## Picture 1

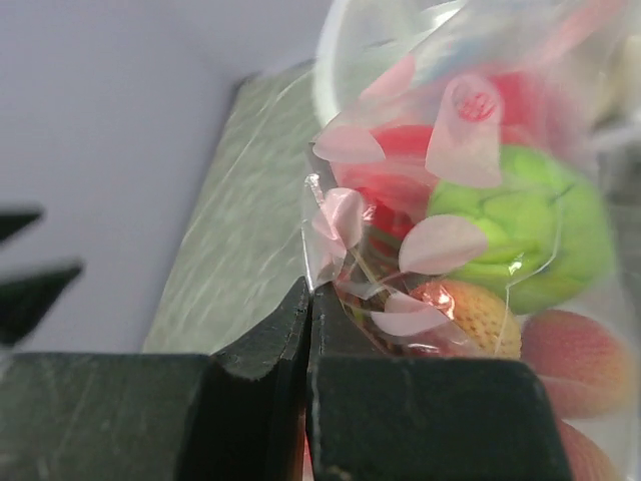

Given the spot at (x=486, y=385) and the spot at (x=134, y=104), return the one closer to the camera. The spot at (x=486, y=385) is closest.
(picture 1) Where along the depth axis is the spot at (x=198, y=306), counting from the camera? It's about 68.6 cm away.
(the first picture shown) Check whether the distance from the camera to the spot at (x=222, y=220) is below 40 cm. no
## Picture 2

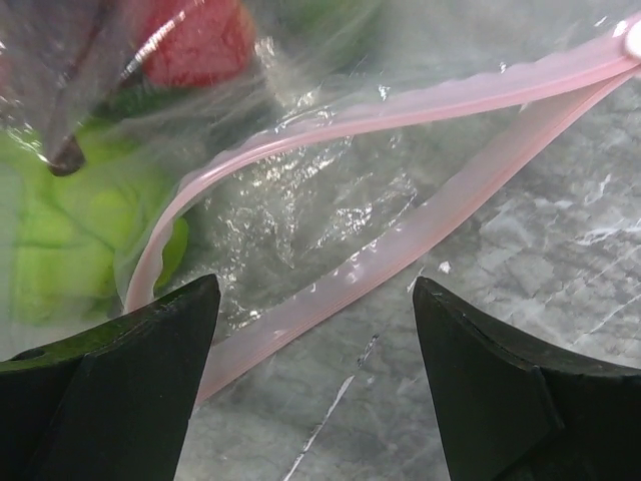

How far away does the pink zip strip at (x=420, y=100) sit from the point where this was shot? It's roughly 18.2 cm from the lens.
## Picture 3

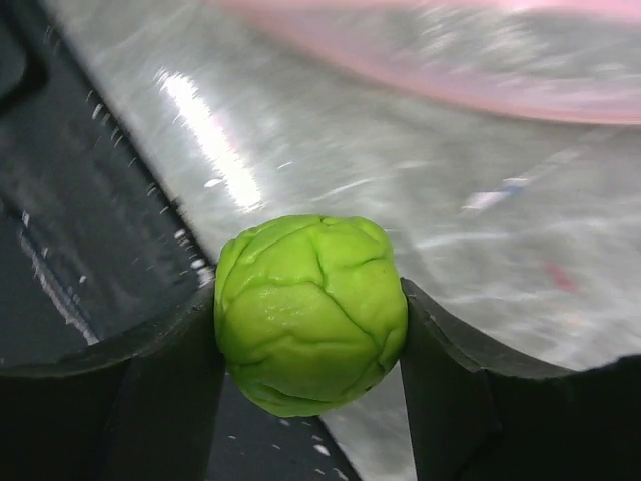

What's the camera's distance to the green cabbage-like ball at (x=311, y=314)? Its depth is about 10.8 cm.
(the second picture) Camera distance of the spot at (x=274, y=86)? I'd estimate 18.3 cm.
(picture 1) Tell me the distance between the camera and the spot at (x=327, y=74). The depth is 47.5 cm.
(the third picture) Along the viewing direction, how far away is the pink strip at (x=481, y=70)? Around 16.8 cm.
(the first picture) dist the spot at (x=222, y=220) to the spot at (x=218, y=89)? Roughly 31.6 cm.
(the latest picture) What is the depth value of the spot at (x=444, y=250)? Around 17.8 cm.
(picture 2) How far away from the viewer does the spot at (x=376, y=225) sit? 17.9 cm.
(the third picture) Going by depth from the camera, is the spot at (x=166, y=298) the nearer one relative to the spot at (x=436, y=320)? no
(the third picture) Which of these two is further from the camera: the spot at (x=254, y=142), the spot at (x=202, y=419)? It's the spot at (x=254, y=142).
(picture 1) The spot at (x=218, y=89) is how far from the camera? Around 84.8 cm.
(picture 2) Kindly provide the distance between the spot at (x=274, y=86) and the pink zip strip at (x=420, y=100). I get 6.8 cm.
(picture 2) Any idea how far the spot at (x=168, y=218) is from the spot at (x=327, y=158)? Roughly 7.5 cm in a straight line.
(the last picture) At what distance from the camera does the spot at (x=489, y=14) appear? Somewhere near 16.5 cm.
